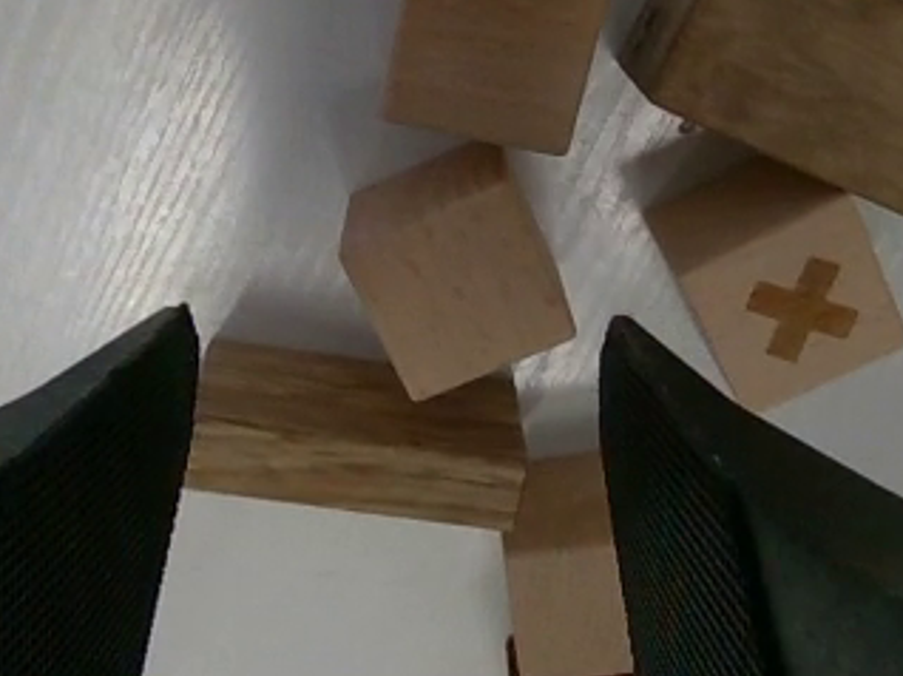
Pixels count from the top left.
Looking at the picture, would you say the long block at <844, 72> is left or right of the flat plank at <359, 430>? right
Moving the tan block at <560, 569> horizontally to reach the flat plank at <359, 430>: right or left? left
If the robot picked up the flat plank at <359, 430>, would it need to carry it left or right to reach the cross-marked cube at <782, 276>? right
Is the cross-marked cube at <782, 276> thinner than 0.06 meters across? (Y/N) Y
can you tell me if the long block at <844, 72> is down or up from the flat plank at <359, 430> in the picture? up
The tan block at <560, 569> won't move. To reach it, does the flat plank at <359, 430> go up or down in the image? down
Answer down or up: on screen, which way is the cross-marked cube at <782, 276> from the tan block at <560, 569>? up
